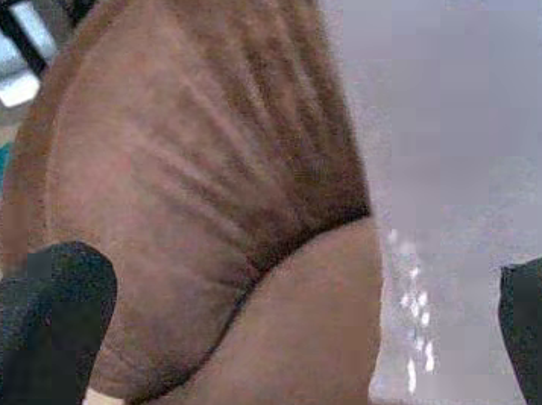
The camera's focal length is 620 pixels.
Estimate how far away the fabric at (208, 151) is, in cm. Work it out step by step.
Real size ≈ 35.9 cm
Opposite edges: (86, 20), (296, 245)
Size in pixels = sqrt((296 - 86)^2 + (245 - 20)^2) = 308 px
Depth = focal length * real size / size in pixels = 620 * 35.9 / 308 = 72.3 cm
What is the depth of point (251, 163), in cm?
70.2
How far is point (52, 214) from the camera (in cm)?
60.2
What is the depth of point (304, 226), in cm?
76.7
